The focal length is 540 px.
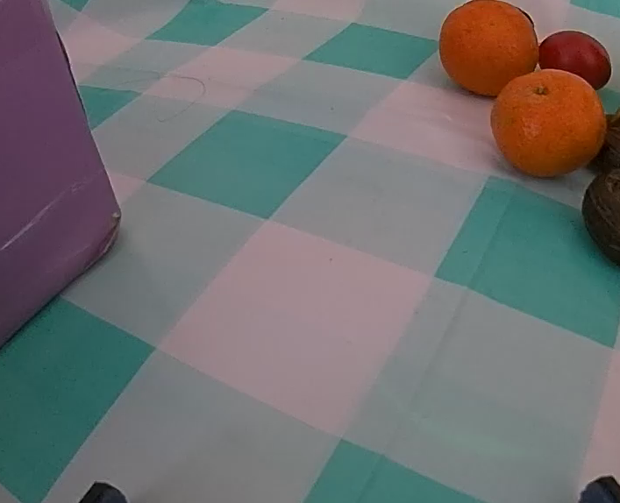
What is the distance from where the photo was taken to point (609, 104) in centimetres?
21.5

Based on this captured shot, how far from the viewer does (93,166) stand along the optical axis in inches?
5.84

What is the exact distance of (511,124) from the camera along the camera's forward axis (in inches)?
6.51

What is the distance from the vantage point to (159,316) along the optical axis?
5.69 inches

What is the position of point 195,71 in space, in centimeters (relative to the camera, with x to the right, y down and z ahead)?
(-5.7, -9.1, 25.6)

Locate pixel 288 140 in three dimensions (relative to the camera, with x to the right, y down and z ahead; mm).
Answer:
(-8, -42, 201)

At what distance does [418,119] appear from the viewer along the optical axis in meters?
0.208

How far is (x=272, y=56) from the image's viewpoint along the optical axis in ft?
0.851

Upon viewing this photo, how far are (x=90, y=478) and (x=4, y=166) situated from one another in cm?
8.1

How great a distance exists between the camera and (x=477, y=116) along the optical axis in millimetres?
208

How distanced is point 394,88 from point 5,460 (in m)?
0.202

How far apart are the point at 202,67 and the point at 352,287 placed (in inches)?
6.52

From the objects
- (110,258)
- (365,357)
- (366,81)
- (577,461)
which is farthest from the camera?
(366,81)

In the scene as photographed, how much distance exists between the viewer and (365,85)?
23.1cm

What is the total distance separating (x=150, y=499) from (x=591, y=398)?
0.108 meters

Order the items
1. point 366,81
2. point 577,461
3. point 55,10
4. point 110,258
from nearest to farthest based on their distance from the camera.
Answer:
1. point 577,461
2. point 110,258
3. point 366,81
4. point 55,10

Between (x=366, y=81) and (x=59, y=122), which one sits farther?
(x=366, y=81)

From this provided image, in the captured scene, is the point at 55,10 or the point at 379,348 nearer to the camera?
the point at 379,348

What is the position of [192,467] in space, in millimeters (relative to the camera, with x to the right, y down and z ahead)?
(-27, 47, 112)

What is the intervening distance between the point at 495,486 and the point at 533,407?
2.3 cm

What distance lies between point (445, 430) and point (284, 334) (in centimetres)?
4.8

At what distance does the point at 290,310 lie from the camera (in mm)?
143
